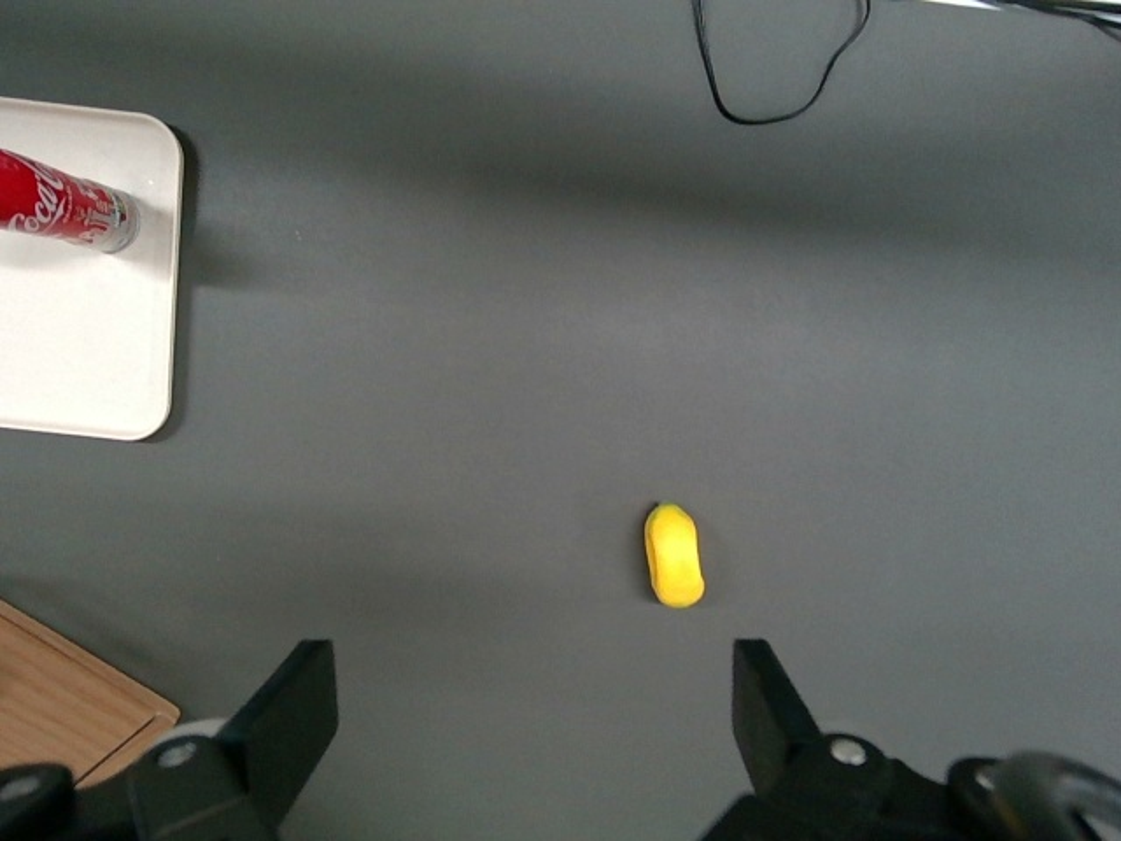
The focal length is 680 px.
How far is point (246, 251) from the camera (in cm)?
56.0
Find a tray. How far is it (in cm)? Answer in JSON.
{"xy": [88, 351], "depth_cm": 56.3}
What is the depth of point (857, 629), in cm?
60.0
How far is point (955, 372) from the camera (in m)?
0.58
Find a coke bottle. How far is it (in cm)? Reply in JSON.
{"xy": [62, 198], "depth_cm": 47.5}
